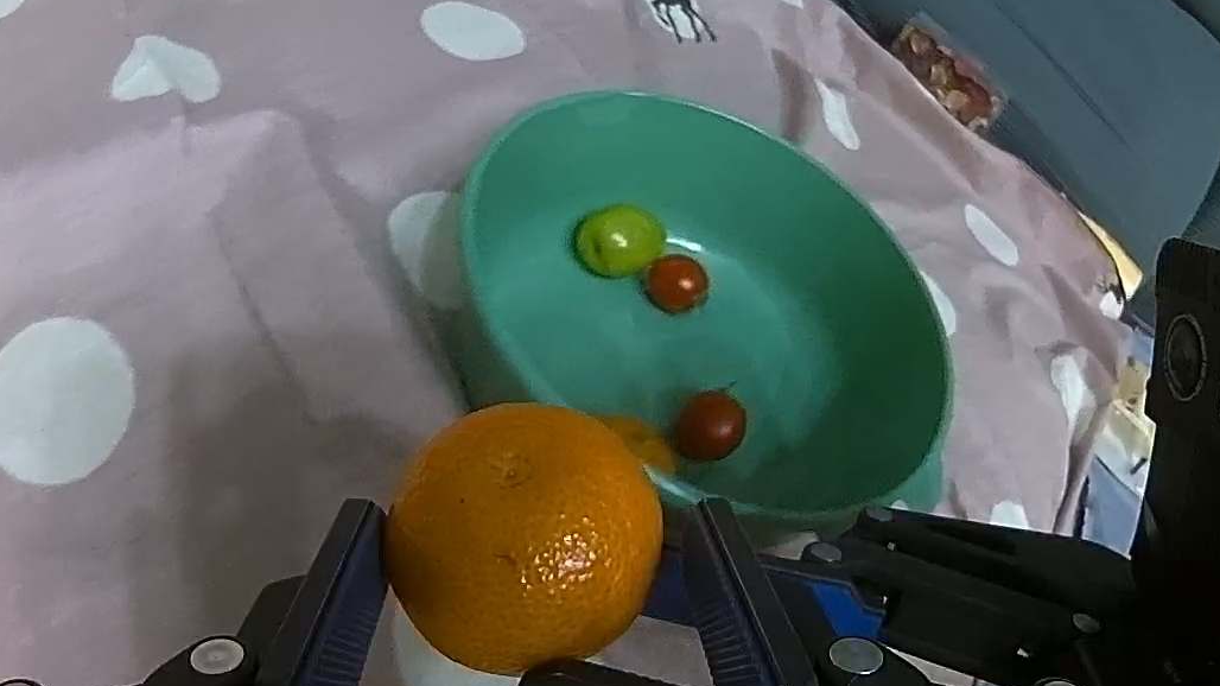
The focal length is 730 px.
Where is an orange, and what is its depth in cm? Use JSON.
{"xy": [523, 520], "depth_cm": 10.3}
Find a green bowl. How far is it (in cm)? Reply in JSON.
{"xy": [814, 322], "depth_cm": 34.6}
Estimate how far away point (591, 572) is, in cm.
10.3
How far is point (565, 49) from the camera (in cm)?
46.2
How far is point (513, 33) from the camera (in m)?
0.456
